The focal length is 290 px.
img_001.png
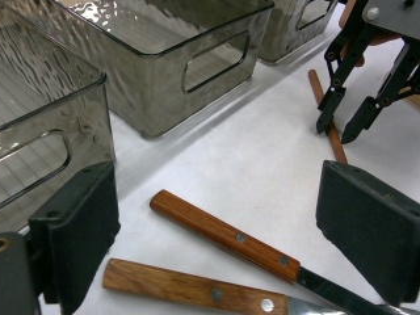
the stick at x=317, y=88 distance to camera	12.2 inches
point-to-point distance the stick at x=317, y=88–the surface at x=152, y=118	7.4 inches
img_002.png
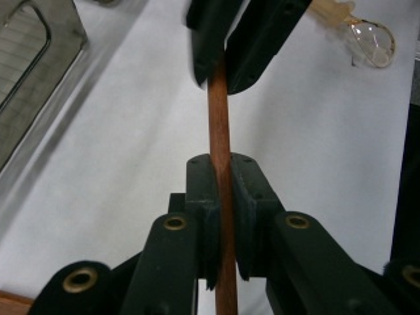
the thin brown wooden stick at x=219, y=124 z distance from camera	3.7 inches
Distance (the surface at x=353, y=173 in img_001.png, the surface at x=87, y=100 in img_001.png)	5.2 inches
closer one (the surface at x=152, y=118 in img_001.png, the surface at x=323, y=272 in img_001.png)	the surface at x=323, y=272 in img_001.png
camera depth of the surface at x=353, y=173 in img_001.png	3.4 inches
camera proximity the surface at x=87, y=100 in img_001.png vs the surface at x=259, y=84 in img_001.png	the surface at x=87, y=100 in img_001.png
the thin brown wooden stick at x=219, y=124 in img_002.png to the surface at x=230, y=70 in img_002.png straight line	1.2 inches
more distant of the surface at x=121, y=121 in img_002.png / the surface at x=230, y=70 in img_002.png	the surface at x=121, y=121 in img_002.png
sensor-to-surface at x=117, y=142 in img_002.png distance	7.4 inches
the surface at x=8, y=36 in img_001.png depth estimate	8.8 inches
